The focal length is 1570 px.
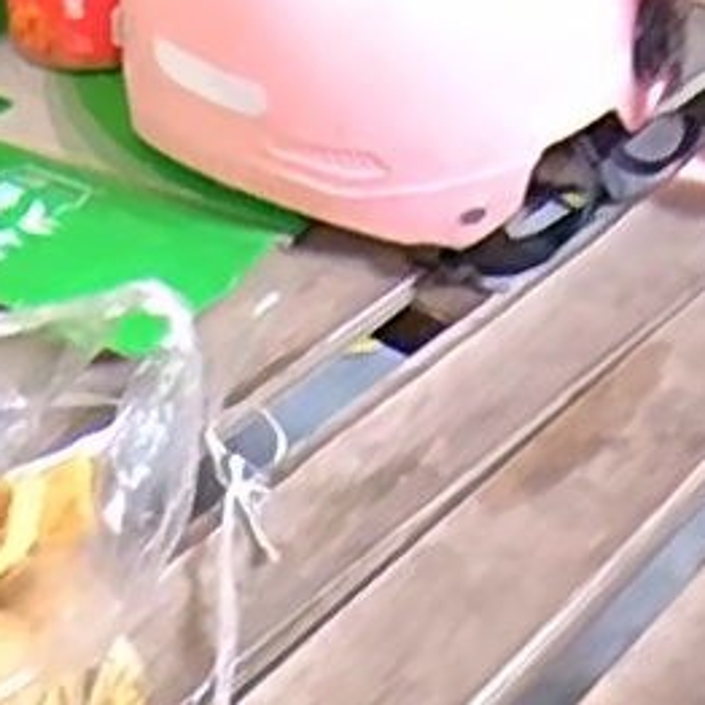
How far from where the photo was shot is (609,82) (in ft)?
2.03

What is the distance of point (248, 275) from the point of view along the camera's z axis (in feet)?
1.96

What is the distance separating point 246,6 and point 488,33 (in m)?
0.09

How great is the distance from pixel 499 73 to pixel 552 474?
16.1 centimetres

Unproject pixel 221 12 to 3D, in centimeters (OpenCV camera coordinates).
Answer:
(-4.7, -12.3, 57.0)

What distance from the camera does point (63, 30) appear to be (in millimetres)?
710

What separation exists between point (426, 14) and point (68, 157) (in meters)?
0.18

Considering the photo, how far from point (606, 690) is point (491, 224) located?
22.0 cm

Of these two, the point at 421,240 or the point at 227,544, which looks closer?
the point at 227,544

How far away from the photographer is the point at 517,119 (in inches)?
23.63

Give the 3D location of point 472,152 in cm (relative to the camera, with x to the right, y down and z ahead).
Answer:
(4.5, -7.6, 59.6)

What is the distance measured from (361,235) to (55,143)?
0.15 meters

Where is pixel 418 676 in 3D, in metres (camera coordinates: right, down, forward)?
(0.019, 0.094, 0.452)

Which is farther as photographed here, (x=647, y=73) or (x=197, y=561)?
(x=647, y=73)

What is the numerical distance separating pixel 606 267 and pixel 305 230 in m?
0.12

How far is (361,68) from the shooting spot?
57.1 cm

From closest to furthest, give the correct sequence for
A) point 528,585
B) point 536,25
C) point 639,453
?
point 528,585
point 639,453
point 536,25

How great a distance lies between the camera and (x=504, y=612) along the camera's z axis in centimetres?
46.8

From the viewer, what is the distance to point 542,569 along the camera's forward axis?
1.593 feet

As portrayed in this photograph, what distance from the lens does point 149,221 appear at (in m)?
0.62

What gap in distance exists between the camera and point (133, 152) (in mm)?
657

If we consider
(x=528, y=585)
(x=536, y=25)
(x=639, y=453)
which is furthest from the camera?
(x=536, y=25)

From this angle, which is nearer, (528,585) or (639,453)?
(528,585)
